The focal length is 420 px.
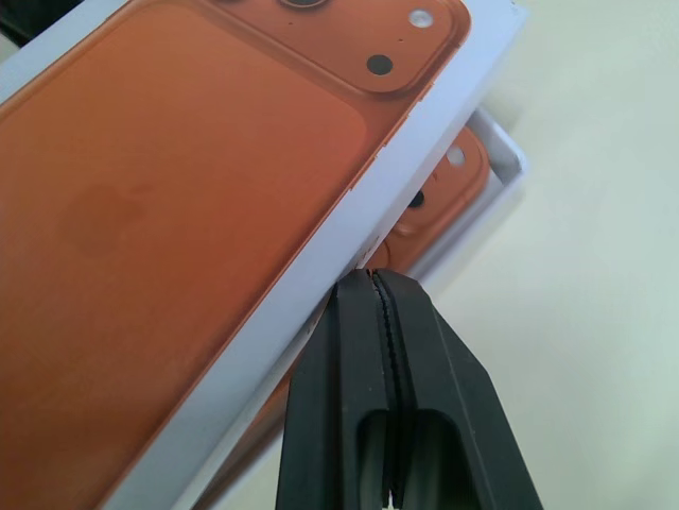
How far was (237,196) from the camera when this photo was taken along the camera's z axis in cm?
9.1

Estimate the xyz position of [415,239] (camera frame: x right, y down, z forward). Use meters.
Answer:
(0.025, -0.005, 0.131)

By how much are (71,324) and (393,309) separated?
0.205 ft

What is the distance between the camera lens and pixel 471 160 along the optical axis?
0.451ft

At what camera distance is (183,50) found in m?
0.10

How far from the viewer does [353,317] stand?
74mm

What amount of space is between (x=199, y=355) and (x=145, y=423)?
1.5 centimetres

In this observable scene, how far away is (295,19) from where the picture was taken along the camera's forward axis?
4.19 inches

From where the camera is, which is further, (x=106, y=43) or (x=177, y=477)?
(x=106, y=43)

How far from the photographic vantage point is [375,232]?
91 mm

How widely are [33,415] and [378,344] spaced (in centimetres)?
6.4

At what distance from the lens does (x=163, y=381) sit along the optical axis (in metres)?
0.08

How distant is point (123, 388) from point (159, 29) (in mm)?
86

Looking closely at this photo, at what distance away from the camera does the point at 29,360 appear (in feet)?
0.26

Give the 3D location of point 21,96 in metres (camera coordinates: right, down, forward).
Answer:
(-0.073, -0.037, 0.096)

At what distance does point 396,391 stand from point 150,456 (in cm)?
4.6

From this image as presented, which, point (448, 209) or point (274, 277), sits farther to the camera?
point (448, 209)

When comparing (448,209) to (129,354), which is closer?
(129,354)

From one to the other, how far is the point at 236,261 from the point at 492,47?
0.274 feet

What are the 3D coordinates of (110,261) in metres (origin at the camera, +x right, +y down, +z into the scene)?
(-0.046, 0.001, 0.086)

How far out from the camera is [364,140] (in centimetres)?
9.6
